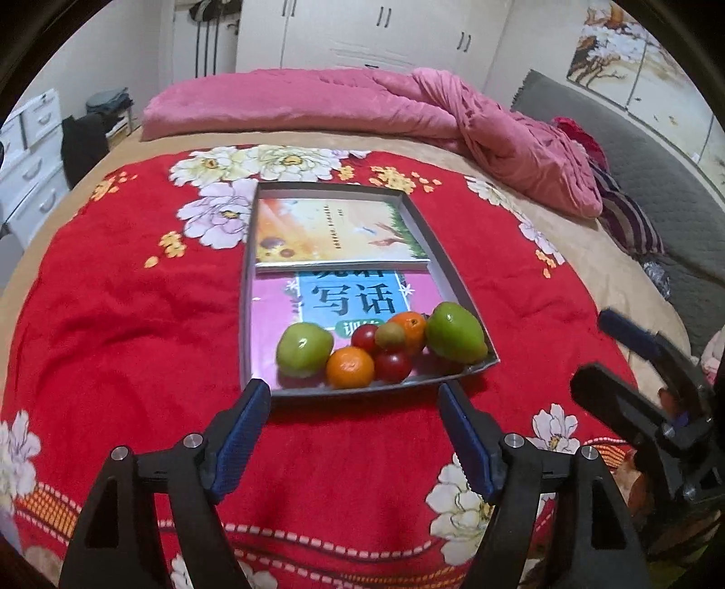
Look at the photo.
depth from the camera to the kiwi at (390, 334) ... 22.2 cm.
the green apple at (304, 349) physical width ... 4.2 cm.
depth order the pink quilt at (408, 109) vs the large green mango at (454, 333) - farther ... The pink quilt.
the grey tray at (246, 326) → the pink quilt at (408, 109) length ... 75.9 cm.
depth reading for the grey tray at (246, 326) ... 22.8 cm.
